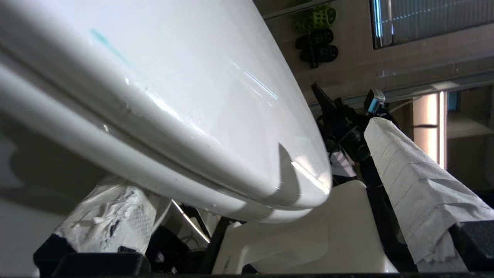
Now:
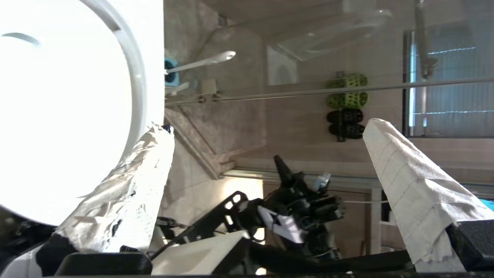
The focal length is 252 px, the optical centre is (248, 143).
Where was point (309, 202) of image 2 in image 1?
[360, 130]
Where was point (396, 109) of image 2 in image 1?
[365, 21]
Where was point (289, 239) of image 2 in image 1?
[345, 176]
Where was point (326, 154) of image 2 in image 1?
[300, 84]
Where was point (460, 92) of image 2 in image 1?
out of view
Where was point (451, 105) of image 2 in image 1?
[416, 6]
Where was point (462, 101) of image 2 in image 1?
out of view
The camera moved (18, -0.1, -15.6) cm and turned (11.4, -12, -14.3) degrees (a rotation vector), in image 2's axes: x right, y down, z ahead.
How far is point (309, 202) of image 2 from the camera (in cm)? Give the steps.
Same point in image 1: (360, 130)
Lens distortion: small
Without the rotation = (360, 130) rotated by (-11.4, 12, 14.3) degrees = (427, 222)
Disparity in x = 427 − 309 = 118 px
Pixels from centre = 427 − 248 = 179 px
Depth = (focal length × move right − pixels from centre × move ahead) / disparity = (252 × 18 − 179 × (-15.6)) / 118 = (4536 − (-2792.4)) / 118 = 7328.4 / 118 = 62.1 cm
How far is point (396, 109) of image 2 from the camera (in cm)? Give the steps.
Same point in image 1: (365, 21)
Lens distortion: small
Without the rotation = (365, 21) rotated by (-11.4, 12, 14.3) degrees = (450, 106)
Disparity in x = 450 − 396 = 54 px
Pixels from centre = 450 − 248 = 202 px
Depth = (focal length × move right − pixels from centre × move ahead) / disparity = (252 × 18 − 202 × (-15.6)) / 54 = (4536 − (-3151.2)) / 54 = 7687.2 / 54 = 142.4 cm
